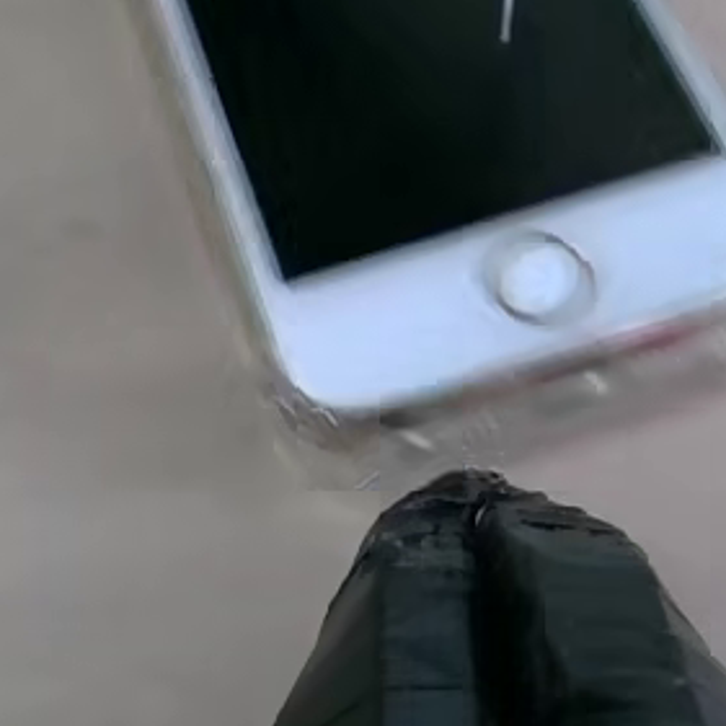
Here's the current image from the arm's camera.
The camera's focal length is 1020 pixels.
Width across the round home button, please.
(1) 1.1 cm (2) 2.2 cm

1

